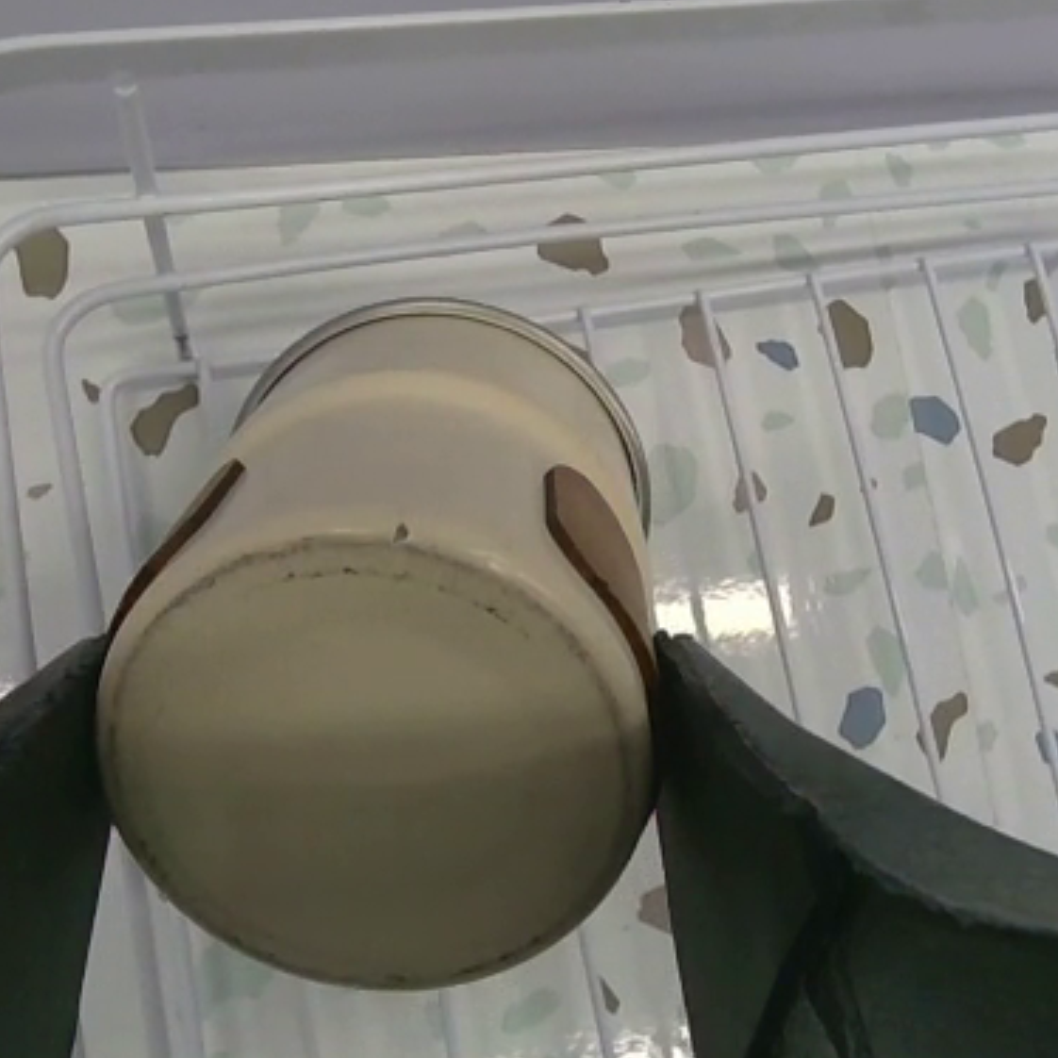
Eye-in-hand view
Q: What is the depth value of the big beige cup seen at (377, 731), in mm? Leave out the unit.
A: 118
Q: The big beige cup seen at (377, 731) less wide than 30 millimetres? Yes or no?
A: No
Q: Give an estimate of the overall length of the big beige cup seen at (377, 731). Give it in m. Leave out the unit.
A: 0.090
